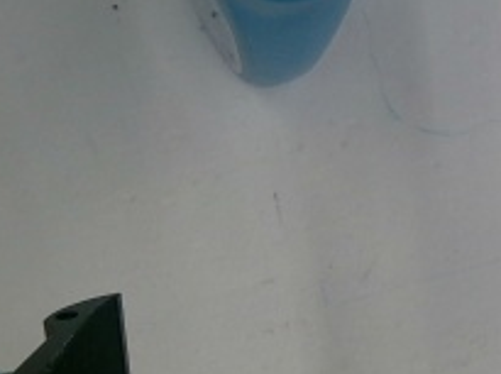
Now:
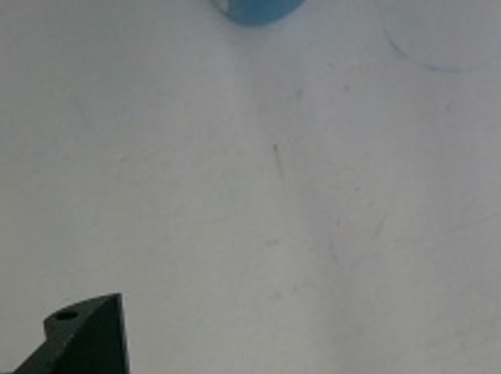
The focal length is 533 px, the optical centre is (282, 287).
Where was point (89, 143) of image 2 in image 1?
[101, 182]
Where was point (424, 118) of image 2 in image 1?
[414, 176]
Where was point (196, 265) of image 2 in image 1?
[196, 299]
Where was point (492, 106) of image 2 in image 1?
[476, 168]
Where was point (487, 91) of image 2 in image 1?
[473, 154]
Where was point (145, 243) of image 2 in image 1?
[149, 277]
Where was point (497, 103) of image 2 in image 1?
[481, 166]
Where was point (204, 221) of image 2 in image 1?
[205, 259]
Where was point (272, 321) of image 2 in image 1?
[264, 353]
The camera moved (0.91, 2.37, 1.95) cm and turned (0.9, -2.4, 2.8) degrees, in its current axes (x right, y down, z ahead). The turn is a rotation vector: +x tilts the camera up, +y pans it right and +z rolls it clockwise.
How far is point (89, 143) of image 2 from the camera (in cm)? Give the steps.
Same point in image 1: (101, 182)
Lens distortion: small
With the camera's turn undone = (101, 182) rotated by (-0.9, 2.4, -2.8) degrees = (121, 200)
Parallax in y = 200 - 143 = 57 px
Pixels from centre = 200 - 287 = -87 px
Depth = (focal length * move down - pixels from centre * move ahead) / parallax = (533 * 2.37 - (-87) * 1.95) / 57 = (1263.21 - (-169.65)) / 57 = 1432.86 / 57 = 25.1 cm
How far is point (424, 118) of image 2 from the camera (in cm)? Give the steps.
Same point in image 1: (414, 176)
Lens distortion: small
With the camera's turn undone = (414, 176) rotated by (-0.9, 2.4, -2.8) degrees = (432, 177)
Parallax in y = 177 - 118 = 59 px
Pixels from centre = 177 - 287 = -110 px
Depth = (focal length * move down - pixels from centre * move ahead) / parallax = (533 * 2.37 - (-110) * 1.95) / 59 = (1263.21 - (-214.5)) / 59 = 1477.71 / 59 = 25.0 cm
